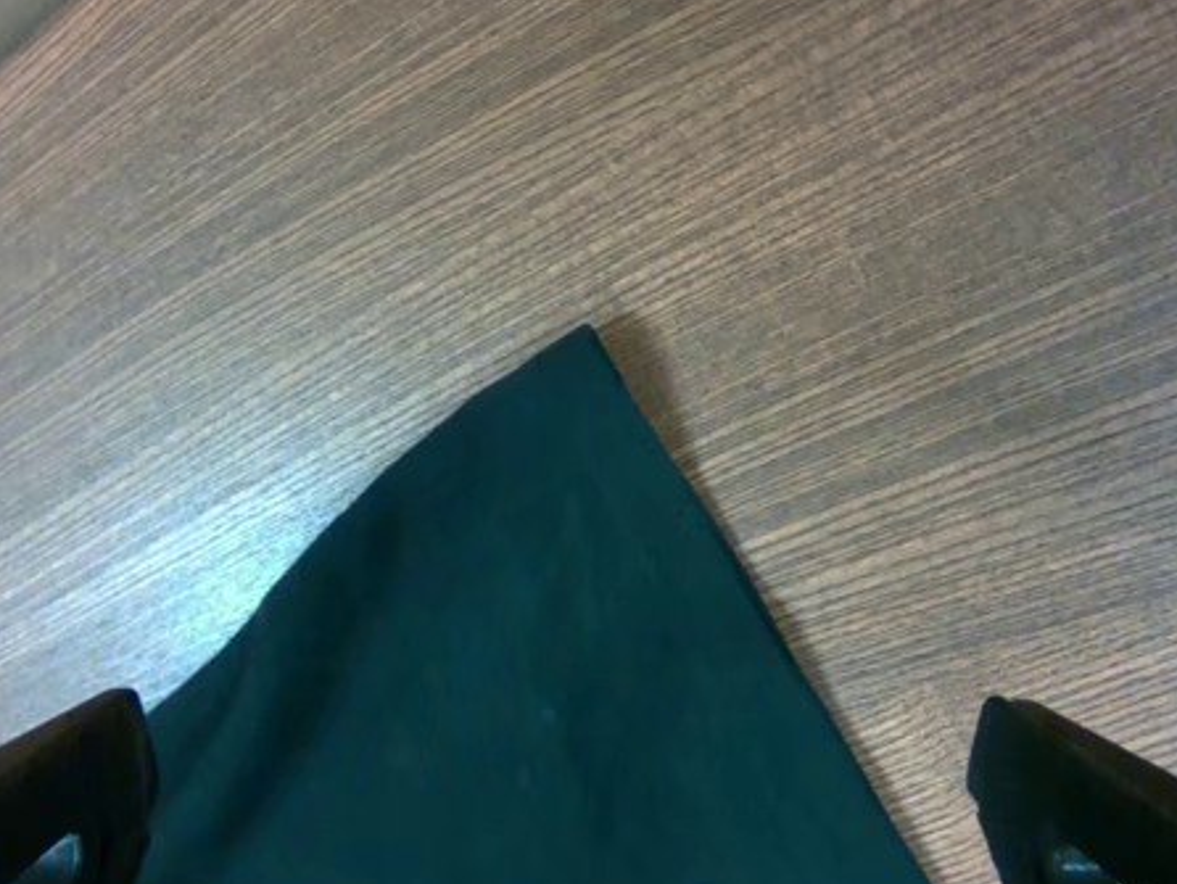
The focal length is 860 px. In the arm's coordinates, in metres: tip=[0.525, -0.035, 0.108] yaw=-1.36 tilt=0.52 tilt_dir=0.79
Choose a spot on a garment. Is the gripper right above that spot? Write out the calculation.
Garment: pixel (502, 713)
Going straight down, the gripper lands at: (727, 570)
Gap right in the picture ≈ -0.058 m
Gap up in the picture ≈ -0.042 m
Picture right, in the arm's axes = (cos(yaw), sin(yaw)) = (cos(-1.36), sin(-1.36)) = (0.209, -0.978)
Picture up, in the arm's axes = (-sin(yaw), cos(yaw)) = (0.978, 0.209)
Move = gap right × picture right + gap up × picture up = -0.058 × (0.209, -0.978) + (-0.042) × (0.978, 0.209) = (-0.053, 0.048) m
Target = tip + move = (0.525, -0.035) + (-0.053, 0.048) = (0.472, 0.013) m
Length of the move = √((-0.053)² + 0.048²) = 0.072 m
Lined up (within 0.02 m)? 0.072 ≥ 0.02, so no
